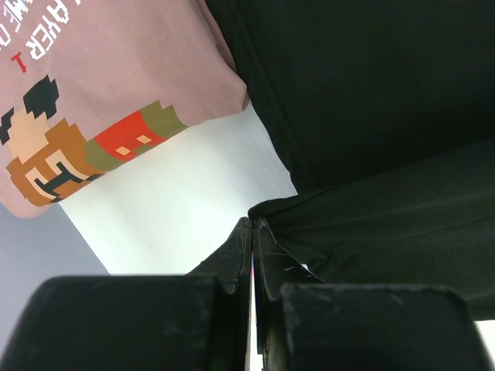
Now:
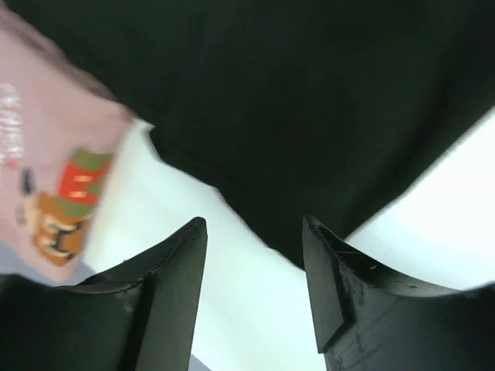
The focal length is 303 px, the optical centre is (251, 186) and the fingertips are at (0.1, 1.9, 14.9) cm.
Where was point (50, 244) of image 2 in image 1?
[38, 180]
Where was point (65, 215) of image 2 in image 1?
[84, 162]
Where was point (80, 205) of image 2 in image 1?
[113, 161]
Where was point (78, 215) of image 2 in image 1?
[100, 168]
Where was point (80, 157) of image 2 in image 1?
[157, 116]
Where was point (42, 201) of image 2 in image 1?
[58, 133]
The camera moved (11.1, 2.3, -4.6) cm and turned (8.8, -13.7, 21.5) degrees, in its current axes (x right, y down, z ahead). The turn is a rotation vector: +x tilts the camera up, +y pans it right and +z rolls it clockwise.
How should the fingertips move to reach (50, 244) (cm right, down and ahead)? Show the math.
Match in image 1: (38, 180)
Lens distortion: small
With the camera's turn undone = (38, 180) rotated by (-8.8, 13.7, -21.5) degrees = (146, 283)
Shift in x = 146 - 50 = 96 px
Pixels from centre = 146 - 251 = -105 px
Depth = (focal length · move right - pixels from centre · move ahead) / shift = (303 · 11.1 - (-105) · (-4.6)) / 96 = (3363.3 - 483) / 96 = 2880.3 / 96 = 30.0 cm
Right of the camera ≈ -20.2 cm
Down from the camera ≈ 5.9 cm
Offset = (right, down, depth) - fingertips = (-20.2, 5.9, 30.0) - (0.1, 1.9, 14.9) = (-20.3, 4.0, 15.1) cm
Between the fingers? no
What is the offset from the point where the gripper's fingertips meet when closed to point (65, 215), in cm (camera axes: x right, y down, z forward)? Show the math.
Match in image 1: (84, 162)
Lens distortion: small
With the camera's turn undone = (84, 162) rotated by (-8.8, 13.7, -21.5) degrees = (177, 253)
Shift in x = 177 - 65 = 112 px
Pixels from centre = 177 - 251 = -74 px
Depth = (focal length · move right - pixels from centre · move ahead) / shift = (303 · 11.1 - (-74) · (-4.6)) / 112 = (3363.3 - 340.4) / 112 = 3022.9 / 112 = 27.0 cm
Right of the camera ≈ -16.8 cm
Down from the camera ≈ 2.6 cm
Offset = (right, down, depth) - fingertips = (-16.8, 2.6, 27.0) - (0.1, 1.9, 14.9) = (-16.9, 0.7, 12.1) cm
Between the fingers? no
